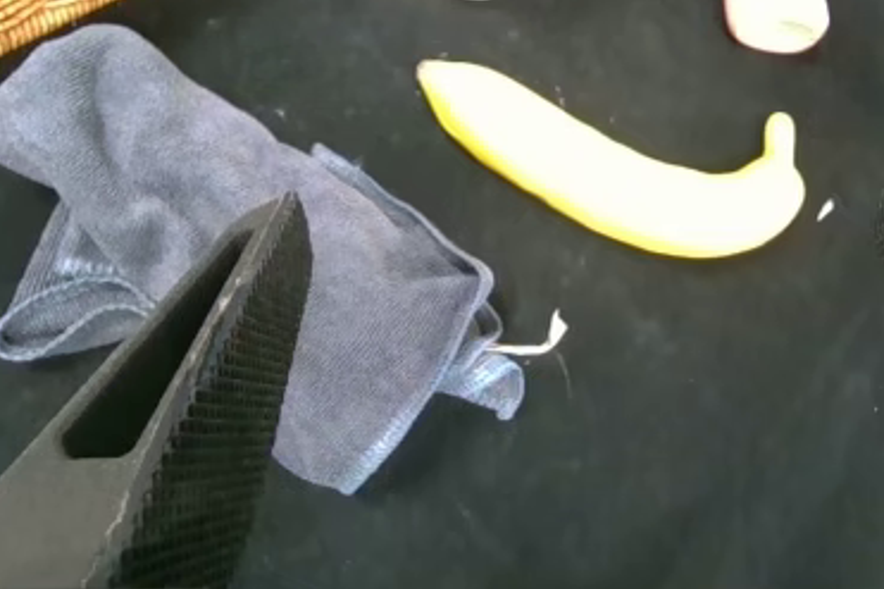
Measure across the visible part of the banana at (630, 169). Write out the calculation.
True size ≈ 15.6 cm
Edges: (459, 142), (800, 196)
Apparent size = √((800 - 459)² + (196 - 142)²) = 345 px
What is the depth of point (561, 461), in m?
0.288
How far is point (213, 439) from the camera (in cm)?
8.5
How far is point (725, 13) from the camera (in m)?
0.414
